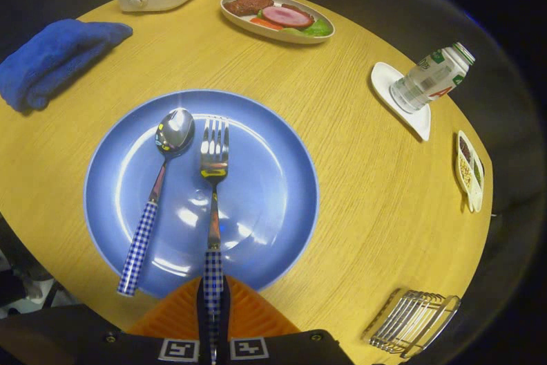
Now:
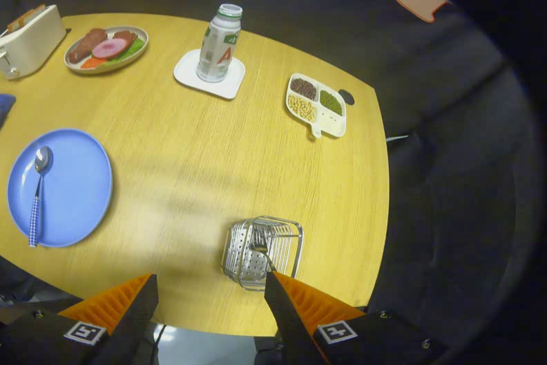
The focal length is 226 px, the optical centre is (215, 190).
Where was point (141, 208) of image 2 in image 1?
[322, 260]
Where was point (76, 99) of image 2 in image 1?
[240, 61]
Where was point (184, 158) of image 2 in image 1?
[382, 202]
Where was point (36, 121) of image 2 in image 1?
[166, 69]
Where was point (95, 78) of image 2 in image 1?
[267, 43]
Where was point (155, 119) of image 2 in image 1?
[356, 134]
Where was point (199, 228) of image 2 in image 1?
[370, 291]
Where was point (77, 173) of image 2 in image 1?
[239, 178]
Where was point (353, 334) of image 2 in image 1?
on the gripper
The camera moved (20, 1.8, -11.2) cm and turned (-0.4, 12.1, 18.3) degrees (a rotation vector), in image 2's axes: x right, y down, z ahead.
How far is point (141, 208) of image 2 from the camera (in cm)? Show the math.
Match in image 1: (322, 260)
Lens distortion: too large to triangulate
Estimated depth ≈ 33.9 cm
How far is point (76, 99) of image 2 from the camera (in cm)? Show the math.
Match in image 1: (240, 61)
Lens distortion: too large to triangulate
Estimated depth ≈ 36.5 cm
